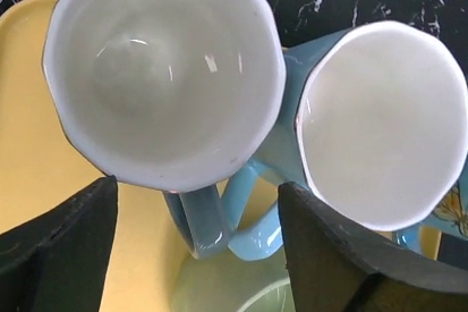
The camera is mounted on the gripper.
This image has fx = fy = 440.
### Does the pale blue mug @ 371,132 lie to the right of the claw here?
Yes.

### Please indicate whether the yellow tray @ 25,168 is to the left or right of the robot's gripper in the image.
Left.

